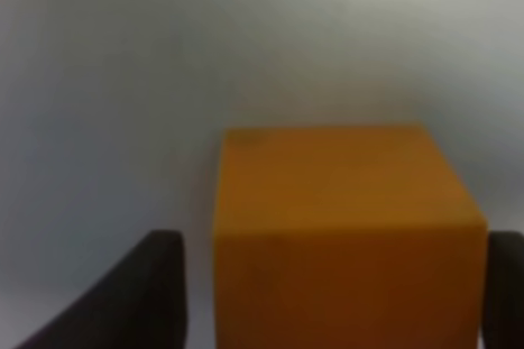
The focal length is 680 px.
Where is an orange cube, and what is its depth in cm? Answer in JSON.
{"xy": [351, 233], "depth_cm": 10.6}
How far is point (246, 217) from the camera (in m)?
0.108
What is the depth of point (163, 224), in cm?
15.6
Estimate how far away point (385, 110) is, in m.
0.151
